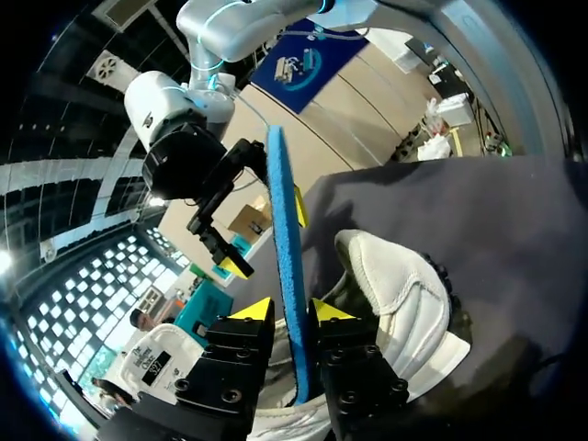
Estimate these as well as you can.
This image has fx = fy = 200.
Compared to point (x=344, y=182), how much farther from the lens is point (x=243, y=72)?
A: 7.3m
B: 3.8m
B: 3.8m
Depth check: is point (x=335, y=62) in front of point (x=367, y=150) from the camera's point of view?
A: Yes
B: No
A: Yes
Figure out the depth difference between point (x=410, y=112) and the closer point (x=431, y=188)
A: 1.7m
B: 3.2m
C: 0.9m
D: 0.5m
A: 1.7m
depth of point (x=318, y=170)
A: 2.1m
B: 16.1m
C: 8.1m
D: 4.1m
A: 2.1m
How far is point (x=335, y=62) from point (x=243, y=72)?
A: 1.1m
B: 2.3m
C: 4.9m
C: 4.9m
